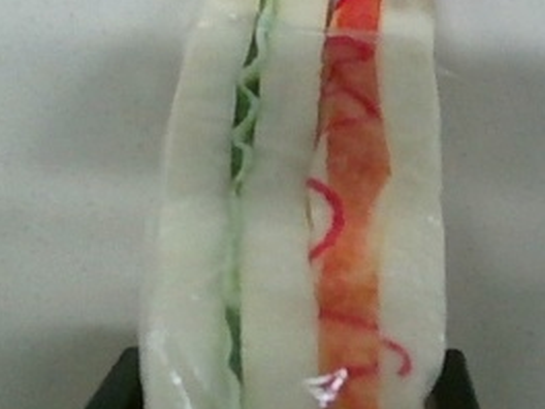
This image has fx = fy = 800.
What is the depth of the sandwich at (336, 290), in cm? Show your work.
Actual size: about 5.0 cm
Edges: (144, 286), (444, 293)
Size in pixels = sqrt((444 - 144)^2 + (293 - 286)^2) = 300 px
Distance = focal length * actual size / size in pixels = 800 * 5.0 / 300 = 13.3 cm
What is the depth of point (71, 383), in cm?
18.7
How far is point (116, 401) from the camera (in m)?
0.14
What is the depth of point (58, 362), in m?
0.19
